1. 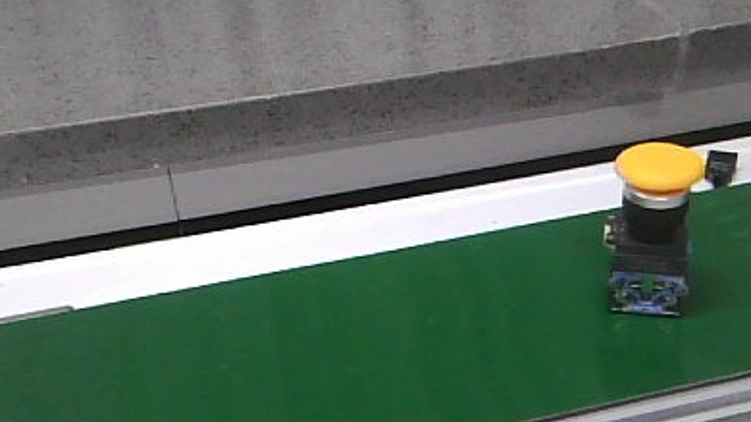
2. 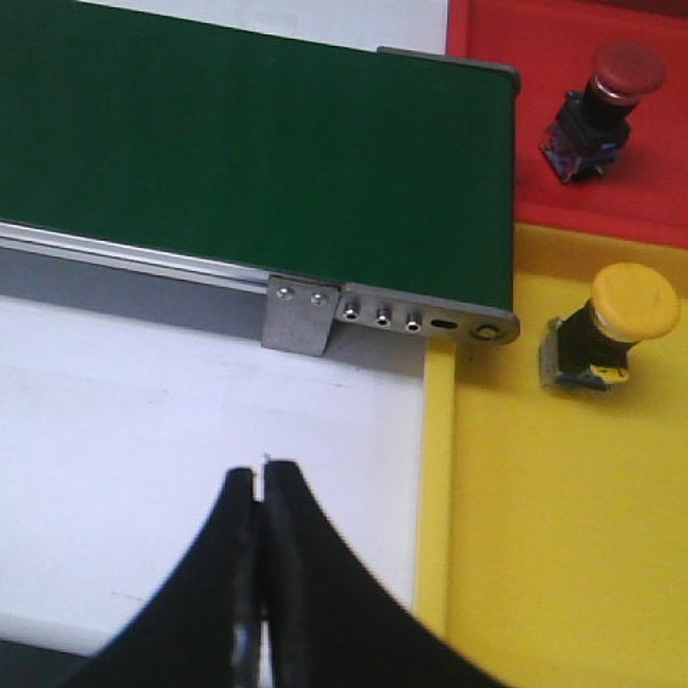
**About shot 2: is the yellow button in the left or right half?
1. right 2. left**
1

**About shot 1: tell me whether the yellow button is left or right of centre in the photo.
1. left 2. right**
2

